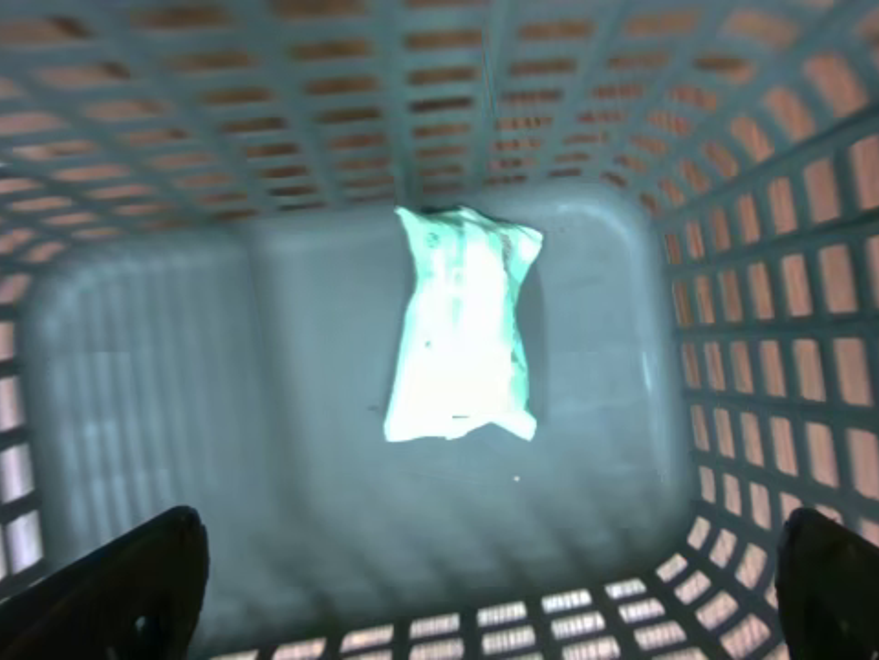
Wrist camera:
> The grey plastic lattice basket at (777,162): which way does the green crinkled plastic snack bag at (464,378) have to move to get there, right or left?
right
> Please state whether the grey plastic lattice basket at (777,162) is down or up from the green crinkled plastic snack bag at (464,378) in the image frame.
up
